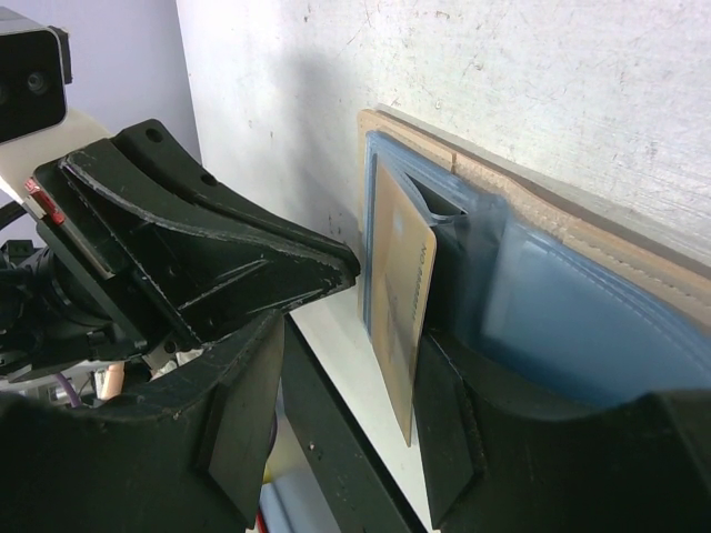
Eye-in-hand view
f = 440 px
Query: From the camera, how far is the spot at pixel (447,200)? (in cm) A rough figure will do. Don't use digits.
Result: Thirteen centimetres.
Query: delta depth the spot at pixel (312,366) vs the spot at pixel (477,398)? (in cm) A rough figure will do. Don't use digits.
Result: Twenty-five centimetres.
Query: Depth-wise, the spot at pixel (302,255) or the spot at pixel (226,444): which comes first?
Result: The spot at pixel (226,444).
Query: Could you estimate how far the spot at pixel (76,212) is from the camera? (in cm) A rough figure will do. Don't use digits.
Result: Eighteen centimetres.
Query: Report the depth value at the spot at pixel (184,330). (in cm) A rough figure will do. Don't use digits.
Result: Twenty centimetres.
Query: Measure the spot at pixel (302,255) to the spot at pixel (226,444), straight line. (in cm) A rough figure will do. Don't use digits.
Result: Ten centimetres.
